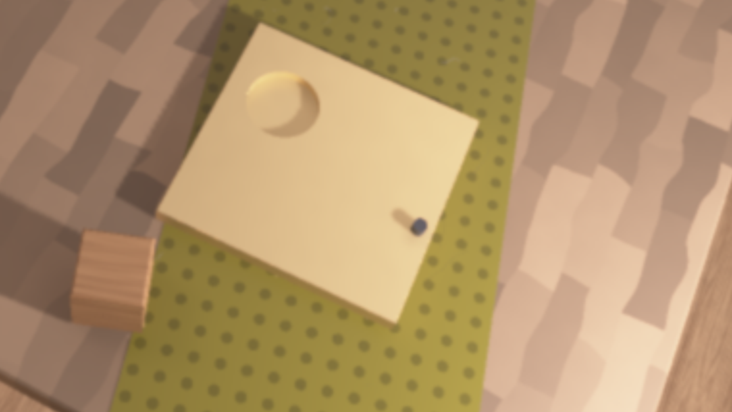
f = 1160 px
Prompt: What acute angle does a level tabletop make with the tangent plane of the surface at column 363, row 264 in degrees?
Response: 0

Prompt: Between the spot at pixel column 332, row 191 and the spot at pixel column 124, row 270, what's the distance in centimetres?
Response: 16.4

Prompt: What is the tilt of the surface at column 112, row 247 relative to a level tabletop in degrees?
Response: 0

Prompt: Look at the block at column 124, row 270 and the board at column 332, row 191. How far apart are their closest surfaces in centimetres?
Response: 3.3

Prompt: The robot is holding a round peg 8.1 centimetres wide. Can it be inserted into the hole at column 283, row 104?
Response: no

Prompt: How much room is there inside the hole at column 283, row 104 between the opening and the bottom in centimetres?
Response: 0.8

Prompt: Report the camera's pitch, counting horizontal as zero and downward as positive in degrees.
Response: 64

